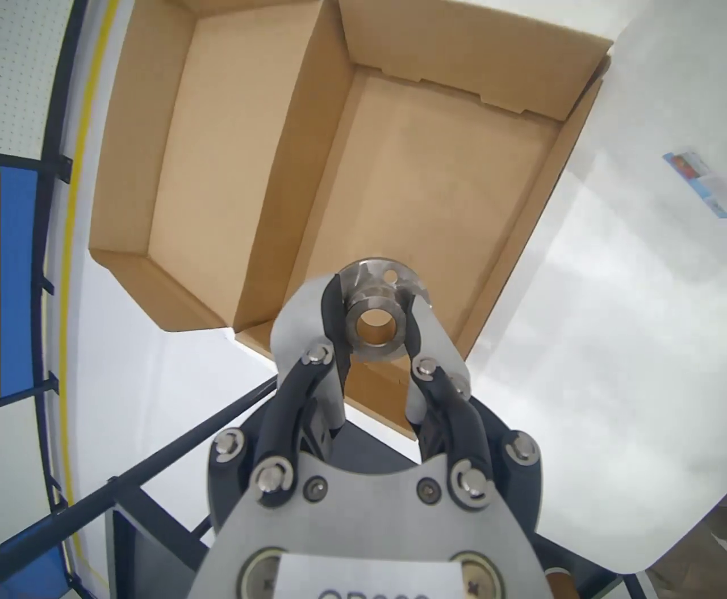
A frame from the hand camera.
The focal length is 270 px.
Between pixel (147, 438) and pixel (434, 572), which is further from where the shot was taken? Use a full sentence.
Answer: From the camera's viewpoint, the farther of pixel (434, 572) and pixel (147, 438) is pixel (147, 438).
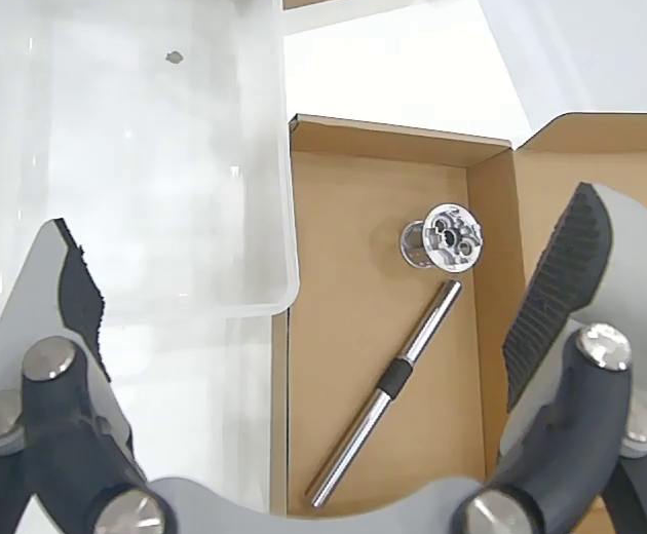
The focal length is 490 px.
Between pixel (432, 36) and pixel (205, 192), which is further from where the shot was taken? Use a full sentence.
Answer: From the camera's viewpoint, the farther of pixel (205, 192) and pixel (432, 36) is pixel (432, 36).
